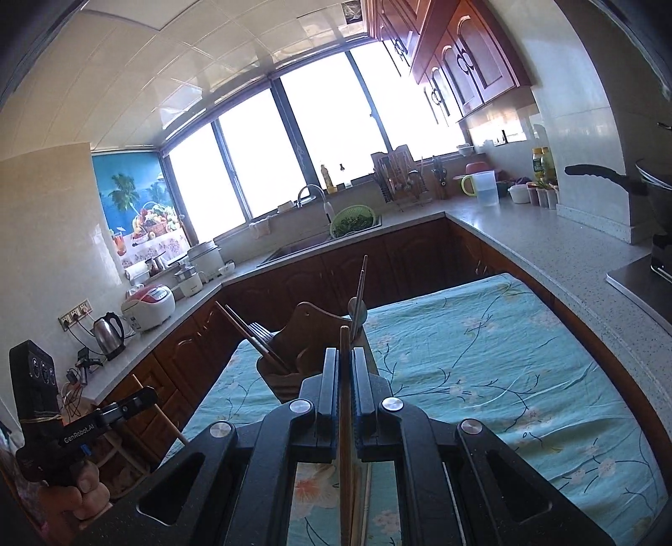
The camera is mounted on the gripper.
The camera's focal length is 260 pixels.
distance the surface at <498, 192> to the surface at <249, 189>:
1.91 meters
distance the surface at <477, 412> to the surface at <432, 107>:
1.85 meters
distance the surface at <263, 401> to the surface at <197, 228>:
2.33 meters
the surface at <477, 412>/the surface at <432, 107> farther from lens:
the surface at <432, 107>
